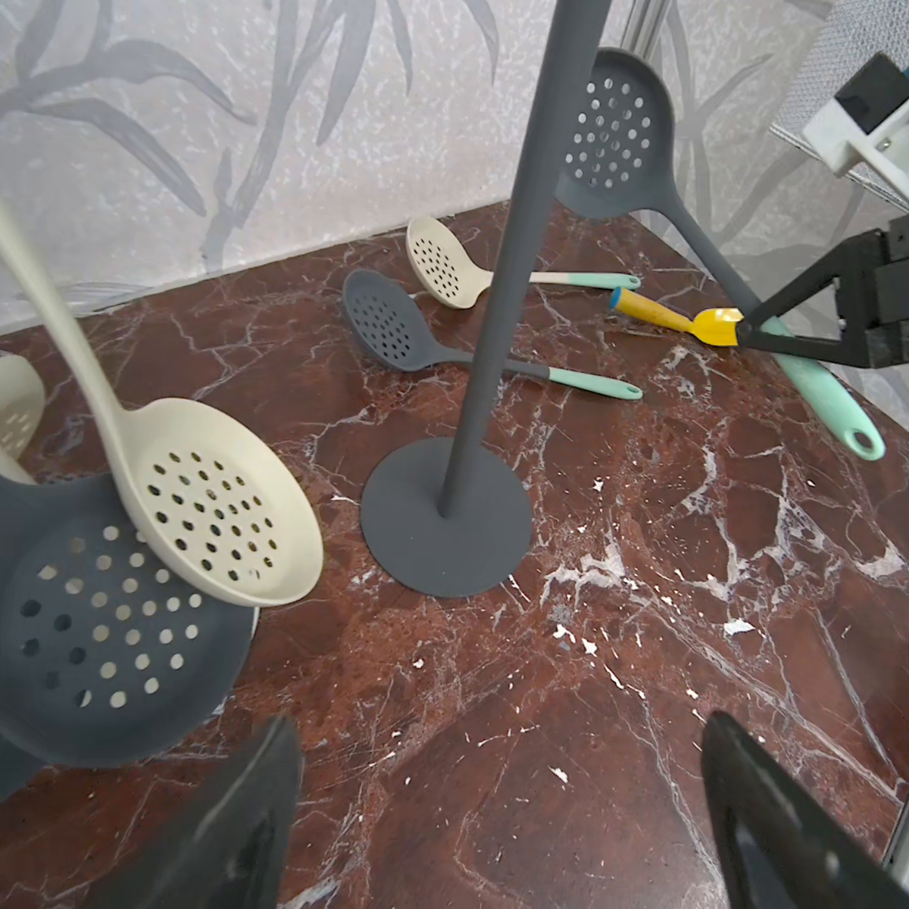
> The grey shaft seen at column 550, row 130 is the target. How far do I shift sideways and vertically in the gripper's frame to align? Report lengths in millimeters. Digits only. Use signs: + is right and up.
+18, +103
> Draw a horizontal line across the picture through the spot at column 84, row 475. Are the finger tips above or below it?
below
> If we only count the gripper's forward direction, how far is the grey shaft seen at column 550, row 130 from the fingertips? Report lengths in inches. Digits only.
7
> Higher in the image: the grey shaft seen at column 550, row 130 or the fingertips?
the grey shaft seen at column 550, row 130
